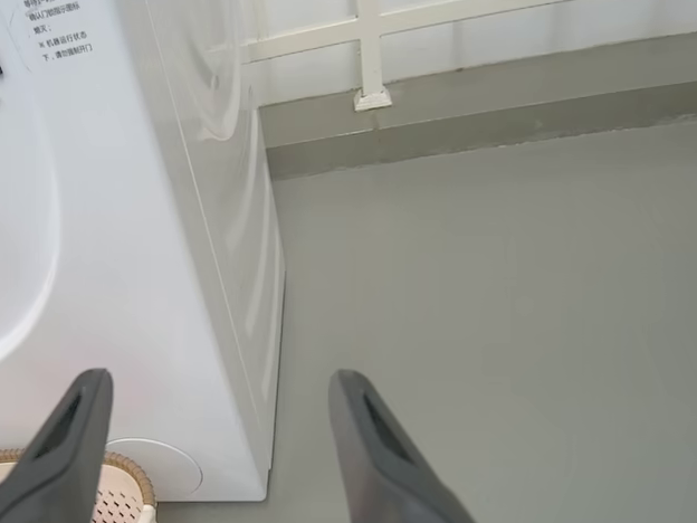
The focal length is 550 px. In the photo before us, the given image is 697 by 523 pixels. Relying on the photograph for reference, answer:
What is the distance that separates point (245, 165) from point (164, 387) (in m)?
0.251

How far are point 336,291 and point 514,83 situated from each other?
613 mm

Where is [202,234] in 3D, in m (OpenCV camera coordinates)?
(-0.102, -0.020, 0.380)

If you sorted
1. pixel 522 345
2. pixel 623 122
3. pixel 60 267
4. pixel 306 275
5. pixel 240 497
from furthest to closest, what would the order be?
pixel 623 122 > pixel 306 275 > pixel 522 345 > pixel 240 497 > pixel 60 267

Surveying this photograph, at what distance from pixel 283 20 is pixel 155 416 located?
91.5 centimetres

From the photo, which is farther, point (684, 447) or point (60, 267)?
point (684, 447)

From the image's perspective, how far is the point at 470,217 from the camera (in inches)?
36.60

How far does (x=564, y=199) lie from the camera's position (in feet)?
3.092

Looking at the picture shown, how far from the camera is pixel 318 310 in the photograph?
0.781 meters

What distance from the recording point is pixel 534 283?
0.787m

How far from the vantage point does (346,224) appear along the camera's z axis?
0.954 metres

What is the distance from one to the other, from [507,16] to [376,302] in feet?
2.485

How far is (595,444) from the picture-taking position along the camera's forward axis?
22.98 inches

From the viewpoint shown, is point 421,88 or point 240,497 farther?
point 421,88

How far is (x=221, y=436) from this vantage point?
0.455m

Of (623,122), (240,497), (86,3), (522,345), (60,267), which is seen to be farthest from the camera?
(623,122)

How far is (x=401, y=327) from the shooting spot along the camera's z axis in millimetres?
738

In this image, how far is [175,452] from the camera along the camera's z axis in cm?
46.4

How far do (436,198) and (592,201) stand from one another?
218 mm

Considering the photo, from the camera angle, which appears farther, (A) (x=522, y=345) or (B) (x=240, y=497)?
(A) (x=522, y=345)

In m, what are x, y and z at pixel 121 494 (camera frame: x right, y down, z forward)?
(-0.201, 0.212, 0.453)

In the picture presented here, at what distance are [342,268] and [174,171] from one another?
1.759 feet

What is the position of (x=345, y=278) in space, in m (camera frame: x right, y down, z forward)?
(-0.007, 0.026, 0.831)
